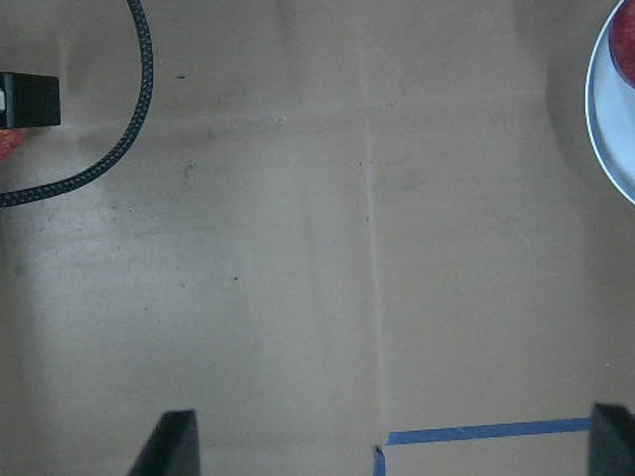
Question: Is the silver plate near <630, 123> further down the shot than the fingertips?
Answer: No.

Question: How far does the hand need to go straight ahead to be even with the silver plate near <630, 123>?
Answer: Around 27.9 centimeters to go.

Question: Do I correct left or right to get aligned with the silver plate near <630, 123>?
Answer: For the silver plate near <630, 123>, it's right.

